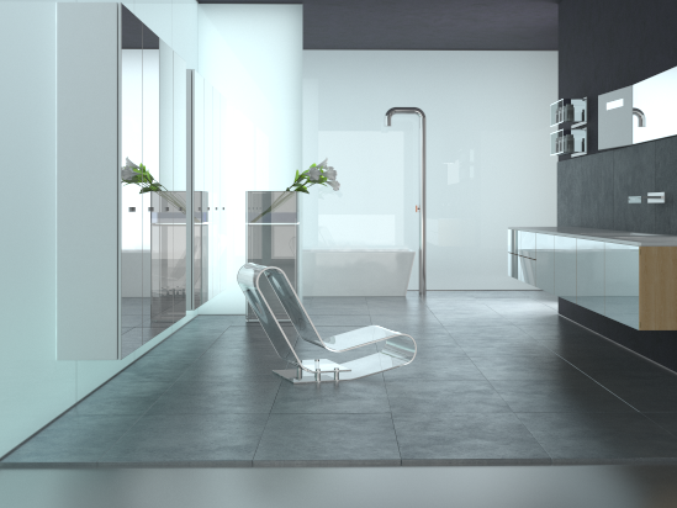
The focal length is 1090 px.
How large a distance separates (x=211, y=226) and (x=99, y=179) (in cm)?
456

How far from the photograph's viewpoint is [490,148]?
1705 centimetres

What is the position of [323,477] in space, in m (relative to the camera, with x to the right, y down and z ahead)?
(-0.07, 1.09, 5.41)

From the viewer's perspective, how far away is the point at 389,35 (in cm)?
1561

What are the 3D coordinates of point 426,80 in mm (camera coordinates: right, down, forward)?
(1374, -2718, 17011)

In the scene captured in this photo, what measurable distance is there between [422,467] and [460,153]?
467 inches

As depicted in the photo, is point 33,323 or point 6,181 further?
point 33,323

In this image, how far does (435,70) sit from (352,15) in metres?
3.29

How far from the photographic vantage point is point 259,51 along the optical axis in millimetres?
13200

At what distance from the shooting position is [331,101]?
17037mm

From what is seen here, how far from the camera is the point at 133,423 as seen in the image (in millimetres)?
6691

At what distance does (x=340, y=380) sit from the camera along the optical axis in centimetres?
822

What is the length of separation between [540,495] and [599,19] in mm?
7110

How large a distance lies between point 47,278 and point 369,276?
31.5 feet

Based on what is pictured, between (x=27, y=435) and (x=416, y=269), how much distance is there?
11.3m

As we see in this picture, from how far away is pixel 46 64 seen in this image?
6.55m

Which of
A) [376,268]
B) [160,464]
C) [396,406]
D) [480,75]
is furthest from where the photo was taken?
[480,75]

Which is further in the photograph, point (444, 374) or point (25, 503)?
point (444, 374)

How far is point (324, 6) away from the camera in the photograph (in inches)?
528

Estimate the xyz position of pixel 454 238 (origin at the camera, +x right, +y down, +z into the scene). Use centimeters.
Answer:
(182, -24, 1712)

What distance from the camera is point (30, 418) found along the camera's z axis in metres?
6.30

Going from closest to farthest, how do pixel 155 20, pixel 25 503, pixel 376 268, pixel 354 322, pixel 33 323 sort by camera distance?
pixel 25 503, pixel 33 323, pixel 155 20, pixel 354 322, pixel 376 268

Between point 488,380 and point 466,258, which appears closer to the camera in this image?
point 488,380
